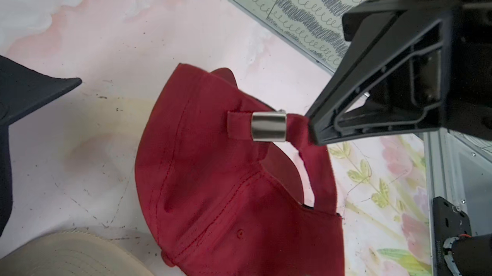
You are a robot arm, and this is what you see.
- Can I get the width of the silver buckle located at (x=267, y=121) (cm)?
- 2.0 cm
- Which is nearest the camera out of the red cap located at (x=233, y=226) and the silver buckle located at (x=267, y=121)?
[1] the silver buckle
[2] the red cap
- 1
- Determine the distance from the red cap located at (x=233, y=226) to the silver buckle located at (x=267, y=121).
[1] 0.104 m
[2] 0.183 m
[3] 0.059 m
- 1
